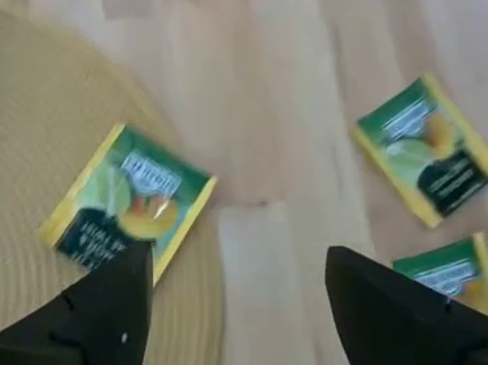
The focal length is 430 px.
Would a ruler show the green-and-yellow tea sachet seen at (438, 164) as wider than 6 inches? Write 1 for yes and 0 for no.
0
